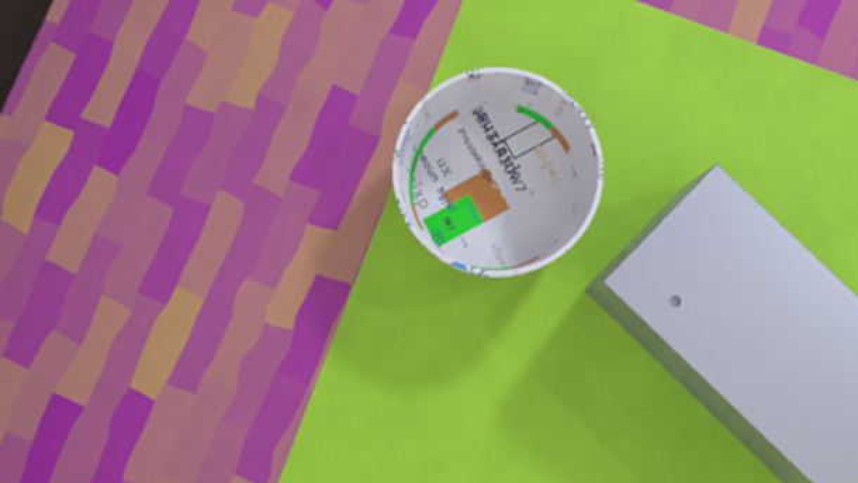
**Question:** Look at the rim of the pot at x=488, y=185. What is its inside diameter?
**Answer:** 10.0 centimetres

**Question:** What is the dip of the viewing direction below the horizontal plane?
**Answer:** 84°

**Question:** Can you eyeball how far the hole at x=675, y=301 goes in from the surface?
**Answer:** 0.4 centimetres

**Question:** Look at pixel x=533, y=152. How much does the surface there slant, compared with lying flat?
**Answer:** 0°

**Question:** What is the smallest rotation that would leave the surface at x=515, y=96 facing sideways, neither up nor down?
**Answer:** 7°

